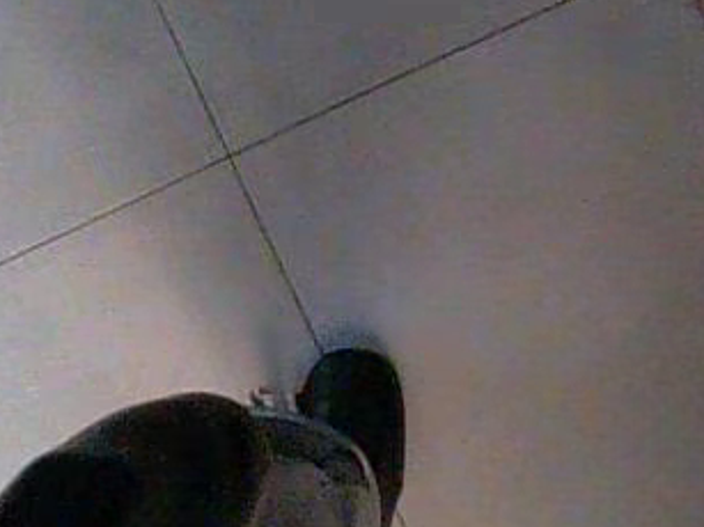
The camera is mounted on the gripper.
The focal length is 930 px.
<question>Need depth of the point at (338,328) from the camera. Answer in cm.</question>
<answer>approx. 60.6 centimetres</answer>
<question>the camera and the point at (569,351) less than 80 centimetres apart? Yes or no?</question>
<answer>yes</answer>
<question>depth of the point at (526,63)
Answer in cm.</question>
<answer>approx. 59.4 centimetres</answer>
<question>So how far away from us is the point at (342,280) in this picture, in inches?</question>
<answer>approx. 23.7 inches</answer>
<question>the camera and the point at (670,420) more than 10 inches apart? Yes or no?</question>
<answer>yes</answer>
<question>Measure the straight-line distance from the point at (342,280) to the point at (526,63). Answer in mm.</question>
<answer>approx. 181 millimetres</answer>
